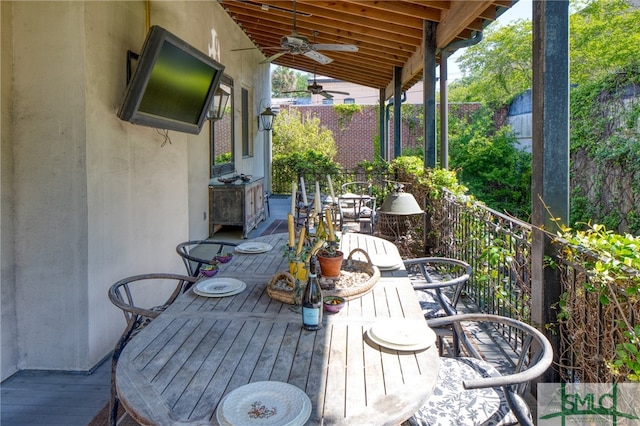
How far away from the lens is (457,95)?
2328 cm

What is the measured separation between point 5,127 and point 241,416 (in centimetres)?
234

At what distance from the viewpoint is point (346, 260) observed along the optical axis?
8.95 ft

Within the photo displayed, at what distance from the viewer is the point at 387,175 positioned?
334 inches

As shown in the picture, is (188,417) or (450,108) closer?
(188,417)

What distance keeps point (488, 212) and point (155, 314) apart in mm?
2640

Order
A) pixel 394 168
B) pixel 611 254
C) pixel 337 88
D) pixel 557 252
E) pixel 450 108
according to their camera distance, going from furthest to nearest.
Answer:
pixel 337 88
pixel 450 108
pixel 394 168
pixel 557 252
pixel 611 254

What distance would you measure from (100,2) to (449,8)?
357cm

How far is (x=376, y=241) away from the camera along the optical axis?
139 inches

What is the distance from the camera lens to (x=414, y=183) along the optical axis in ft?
20.1

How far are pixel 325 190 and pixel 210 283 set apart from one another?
727 cm

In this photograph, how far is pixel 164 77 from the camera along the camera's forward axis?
3332mm

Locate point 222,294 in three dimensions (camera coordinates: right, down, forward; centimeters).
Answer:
(-46, 38, 219)

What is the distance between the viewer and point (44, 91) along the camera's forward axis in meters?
2.69

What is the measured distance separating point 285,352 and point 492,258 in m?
2.07

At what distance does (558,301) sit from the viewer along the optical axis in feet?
7.97

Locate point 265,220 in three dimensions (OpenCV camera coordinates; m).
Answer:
(-1.01, 0.14, 8.62)

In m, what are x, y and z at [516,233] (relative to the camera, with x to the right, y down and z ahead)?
(1.29, 0.13, 3.06)

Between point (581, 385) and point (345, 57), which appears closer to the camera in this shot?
point (581, 385)

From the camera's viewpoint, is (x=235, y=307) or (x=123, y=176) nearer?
(x=235, y=307)

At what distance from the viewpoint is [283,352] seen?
1.60 m

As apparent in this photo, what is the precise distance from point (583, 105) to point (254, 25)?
6.57 meters

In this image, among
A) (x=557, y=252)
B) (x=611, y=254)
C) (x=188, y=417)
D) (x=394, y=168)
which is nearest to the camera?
(x=188, y=417)
